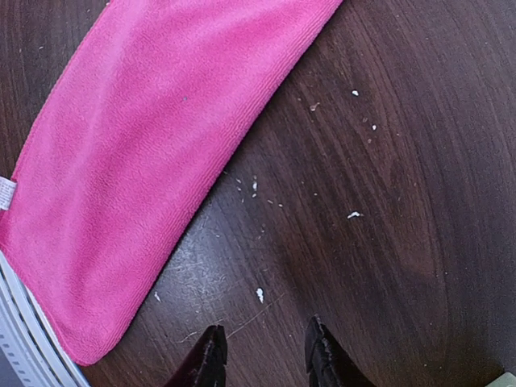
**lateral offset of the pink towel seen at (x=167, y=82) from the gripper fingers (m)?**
left 0.057 m

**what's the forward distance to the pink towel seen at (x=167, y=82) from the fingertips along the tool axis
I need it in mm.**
95 mm

